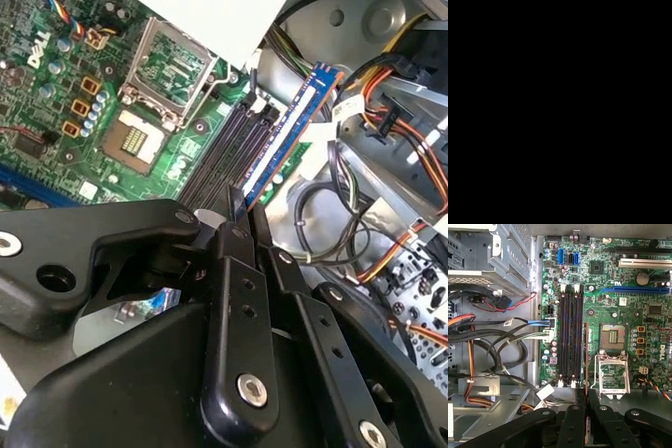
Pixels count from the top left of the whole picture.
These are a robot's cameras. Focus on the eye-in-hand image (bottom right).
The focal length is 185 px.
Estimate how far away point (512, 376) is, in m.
0.26
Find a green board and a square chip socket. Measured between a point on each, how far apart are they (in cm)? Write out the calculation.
Green board: at (618, 294), depth ≈ 29.8 cm
Square chip socket: at (614, 336), depth ≈ 30.2 cm
Difference across the image ≈ 6.9 cm
Depth difference = 30.2 − 29.8 = 0.4 cm
Total distance = √(difference across the image² + depth difference²) = √(6.9² + 0.4²) = 6.9 cm
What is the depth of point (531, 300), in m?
0.31
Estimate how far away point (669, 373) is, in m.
0.31
